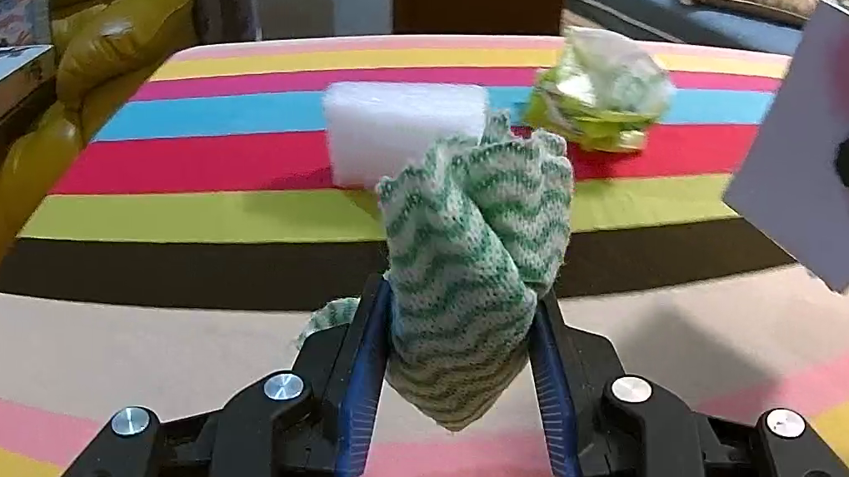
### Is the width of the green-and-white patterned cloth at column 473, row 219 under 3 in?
Yes.

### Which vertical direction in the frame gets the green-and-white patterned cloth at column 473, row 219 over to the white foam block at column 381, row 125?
Up.

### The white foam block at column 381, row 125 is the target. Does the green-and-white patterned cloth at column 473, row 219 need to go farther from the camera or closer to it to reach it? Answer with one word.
Farther.

